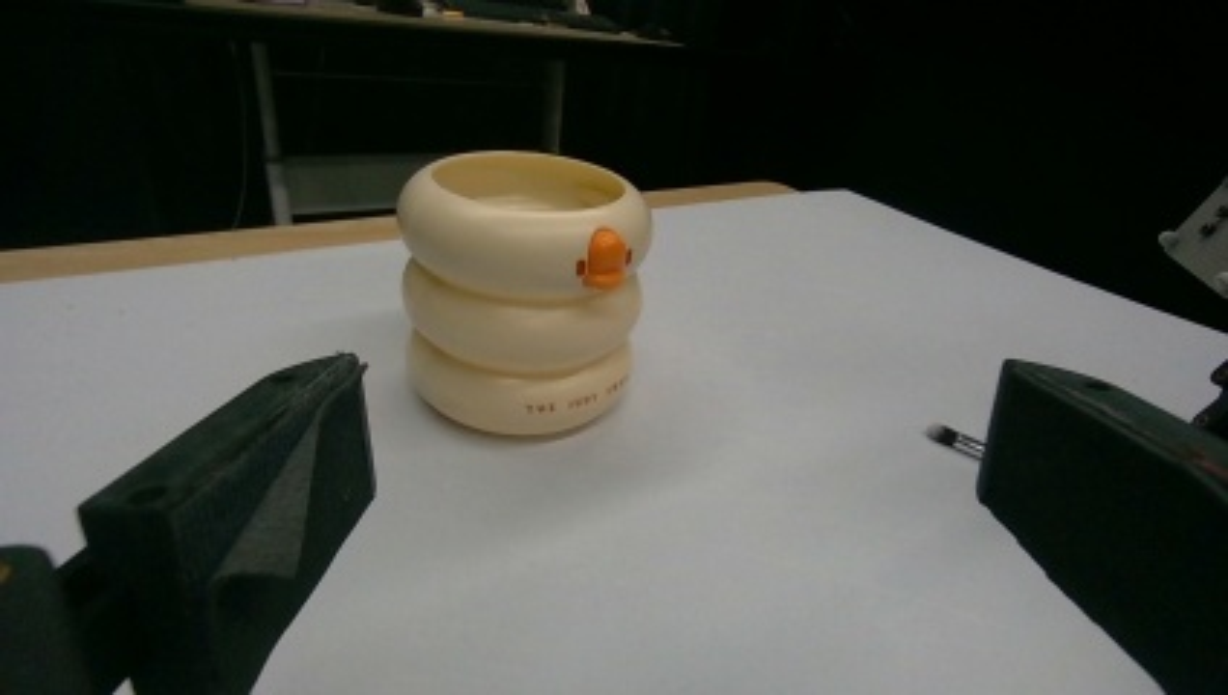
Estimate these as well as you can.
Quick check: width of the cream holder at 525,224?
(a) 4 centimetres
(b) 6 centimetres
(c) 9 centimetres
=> c
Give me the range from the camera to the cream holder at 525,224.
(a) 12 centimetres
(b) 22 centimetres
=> b
